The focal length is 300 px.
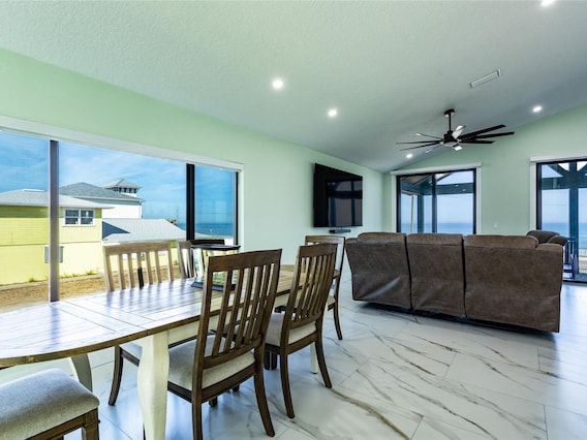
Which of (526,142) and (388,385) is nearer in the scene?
(388,385)

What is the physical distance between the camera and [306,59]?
3006 mm

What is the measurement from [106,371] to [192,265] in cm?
105

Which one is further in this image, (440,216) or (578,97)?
(440,216)

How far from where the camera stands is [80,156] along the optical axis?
2773mm

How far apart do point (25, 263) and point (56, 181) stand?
0.73m

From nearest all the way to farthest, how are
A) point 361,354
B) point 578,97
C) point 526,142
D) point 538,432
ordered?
point 538,432, point 361,354, point 578,97, point 526,142

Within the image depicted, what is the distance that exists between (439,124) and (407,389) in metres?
4.92

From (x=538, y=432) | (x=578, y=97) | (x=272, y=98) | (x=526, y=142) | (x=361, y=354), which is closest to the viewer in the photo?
(x=538, y=432)

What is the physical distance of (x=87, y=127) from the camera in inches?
106

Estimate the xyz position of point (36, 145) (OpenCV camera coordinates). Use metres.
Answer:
(-2.15, -0.63, 2.55)

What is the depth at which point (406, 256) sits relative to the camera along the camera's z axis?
138 inches

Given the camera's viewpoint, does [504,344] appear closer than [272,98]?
Yes

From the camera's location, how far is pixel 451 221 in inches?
301

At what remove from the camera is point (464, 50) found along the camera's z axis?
3.34m

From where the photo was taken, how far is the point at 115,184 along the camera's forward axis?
121 inches

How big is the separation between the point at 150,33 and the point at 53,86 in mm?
948

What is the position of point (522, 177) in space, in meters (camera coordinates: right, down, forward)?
(4.96, -0.93, 6.61)

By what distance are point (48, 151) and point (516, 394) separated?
4066mm

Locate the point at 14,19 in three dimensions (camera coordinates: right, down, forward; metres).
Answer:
(-1.86, -1.34, 2.03)

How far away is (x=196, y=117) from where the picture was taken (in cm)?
362

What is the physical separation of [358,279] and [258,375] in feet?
8.15

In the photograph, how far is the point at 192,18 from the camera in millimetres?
2275
